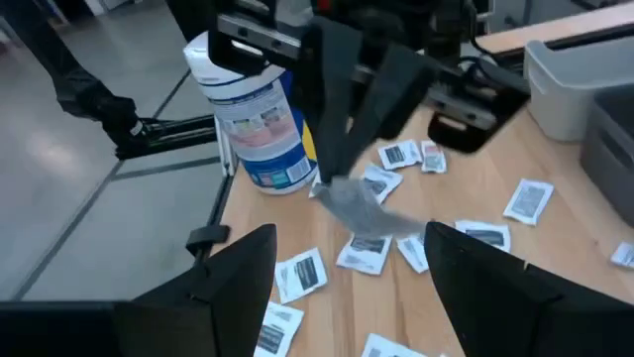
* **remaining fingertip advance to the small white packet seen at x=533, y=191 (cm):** 23.6
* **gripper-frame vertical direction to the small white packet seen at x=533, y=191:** down
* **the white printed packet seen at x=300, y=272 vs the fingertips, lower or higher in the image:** lower
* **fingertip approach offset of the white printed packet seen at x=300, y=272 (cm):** 20.3
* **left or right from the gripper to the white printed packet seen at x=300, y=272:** left
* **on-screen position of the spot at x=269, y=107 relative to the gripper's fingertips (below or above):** above
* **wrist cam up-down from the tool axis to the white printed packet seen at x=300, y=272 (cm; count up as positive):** -16.4
